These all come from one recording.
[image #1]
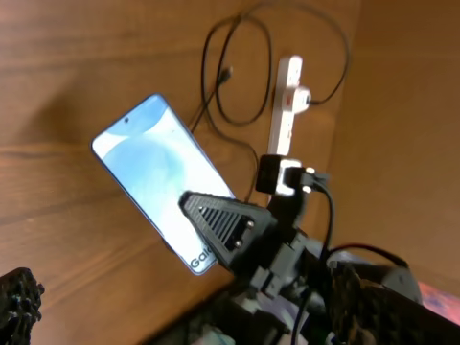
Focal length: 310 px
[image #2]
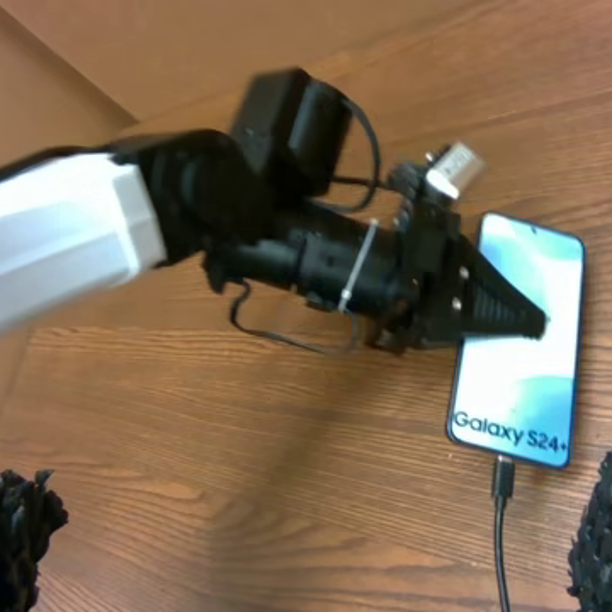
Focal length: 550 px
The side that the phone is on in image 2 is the right.
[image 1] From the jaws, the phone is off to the left as seen in the photo.
